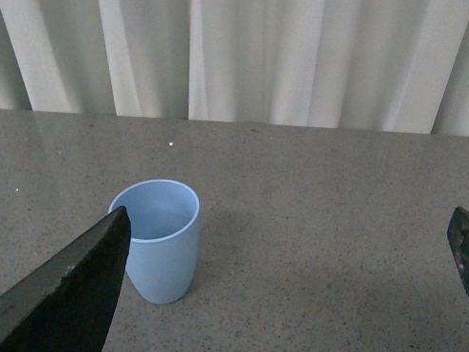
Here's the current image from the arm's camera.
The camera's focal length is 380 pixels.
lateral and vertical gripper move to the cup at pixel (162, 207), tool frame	9.7 cm left / 18.0 cm down
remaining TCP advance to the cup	22.2 cm
